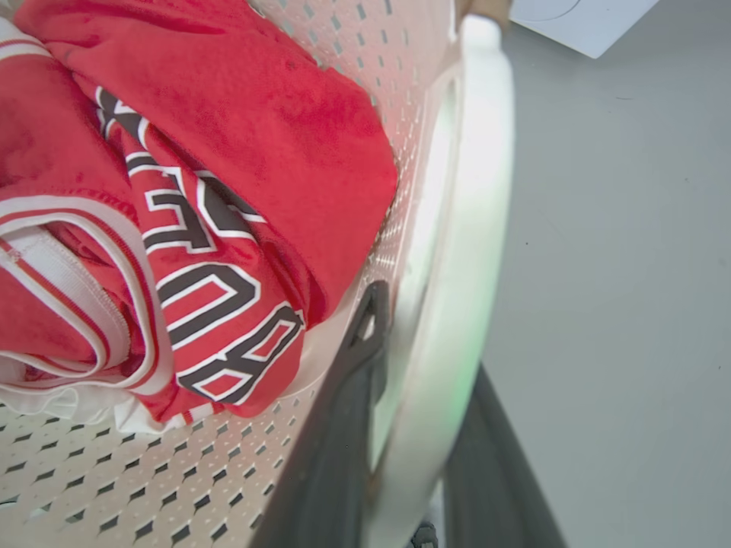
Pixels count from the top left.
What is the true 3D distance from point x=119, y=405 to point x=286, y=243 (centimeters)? Approximately 12.1 cm.
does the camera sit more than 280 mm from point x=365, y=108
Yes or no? No
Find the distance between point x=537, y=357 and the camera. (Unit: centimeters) 39.5 cm, roughly.
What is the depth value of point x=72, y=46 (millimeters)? Somewhere near 168 mm.
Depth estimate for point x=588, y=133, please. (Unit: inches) Point x=588, y=133 sits about 15.9 in away.
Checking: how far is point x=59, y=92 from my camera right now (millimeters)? Point x=59, y=92 sits about 167 mm away.
